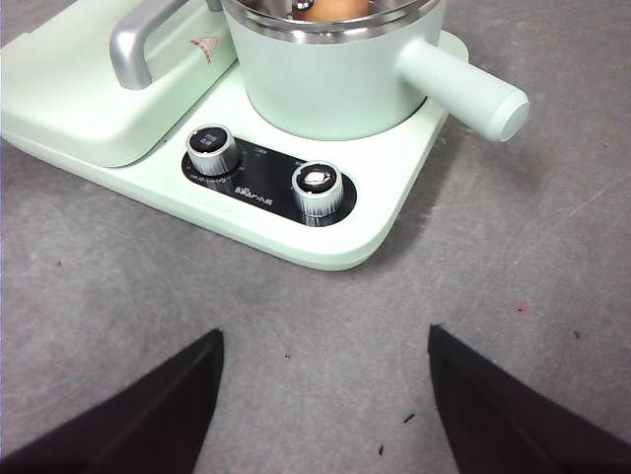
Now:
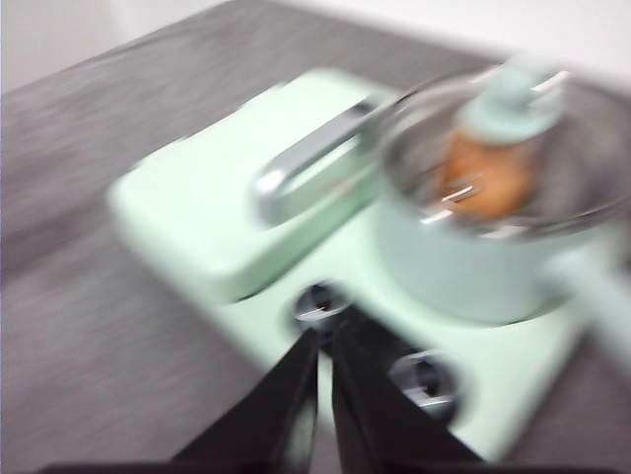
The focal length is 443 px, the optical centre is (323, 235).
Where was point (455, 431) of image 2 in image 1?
[336, 222]
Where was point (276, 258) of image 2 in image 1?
[155, 119]
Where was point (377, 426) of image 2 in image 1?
on the gripper
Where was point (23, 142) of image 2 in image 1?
out of view
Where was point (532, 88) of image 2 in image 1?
out of view
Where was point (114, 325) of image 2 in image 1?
[12, 228]
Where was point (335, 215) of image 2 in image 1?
[208, 75]
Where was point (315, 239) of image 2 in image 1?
[193, 100]
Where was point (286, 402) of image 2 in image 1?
on the gripper
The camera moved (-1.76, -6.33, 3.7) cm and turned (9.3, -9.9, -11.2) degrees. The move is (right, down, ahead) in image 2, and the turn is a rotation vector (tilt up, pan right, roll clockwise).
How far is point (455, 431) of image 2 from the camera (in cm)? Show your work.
In image 1: (336, 222)
Lens distortion: small
Without the rotation = (336, 222) rotated by (-9.3, 9.9, 11.2) degrees = (409, 305)
Shift in y = 305 − 431 = -126 px
Pixels from centre = 305 − 235 = 70 px
Depth = (focal length × move down − pixels from centre × move ahead) ÷ shift = (443 × (-6.33) − 70 × 3.7) ÷ (-126) = (-2804.19 − 259) ÷ (-126) = -3063.19 ÷ (-126) = 24.3 cm
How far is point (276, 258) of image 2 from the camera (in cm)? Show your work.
In image 1: (155, 119)
Lens distortion: small
Without the rotation = (155, 119) rotated by (-9.3, 9.9, 11.2) degrees = (258, 176)
Shift in y = 176 − 258 = -82 px
Pixels from centre = 176 − 235 = -59 px
Depth = (focal length × move down − pixels from centre × move ahead) ÷ shift = (443 × (-6.33) − (-59) × 3.7) ÷ (-82) = (-2804.19 − (-218.3)) ÷ (-82) = -2585.89 ÷ (-82) = 31.5 cm
